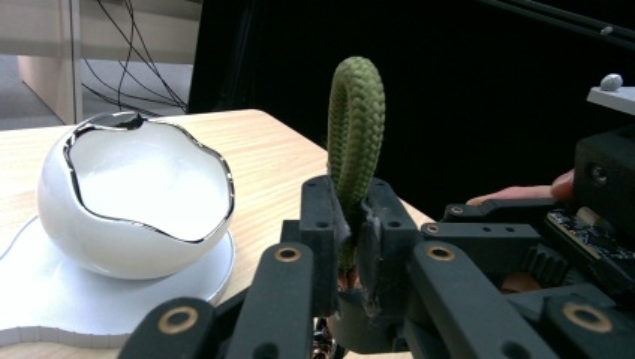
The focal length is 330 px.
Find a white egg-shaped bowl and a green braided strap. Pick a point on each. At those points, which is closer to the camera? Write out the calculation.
White egg-shaped bowl: pixel (135, 184), depth ≈ 28.2 cm
Green braided strap: pixel (358, 100), depth ≈ 8.0 cm
Depths: 8.0 < 28.2
Closer to the camera: green braided strap
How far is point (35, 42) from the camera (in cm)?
123.7
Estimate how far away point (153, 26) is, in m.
1.474
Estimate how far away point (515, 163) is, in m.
0.918
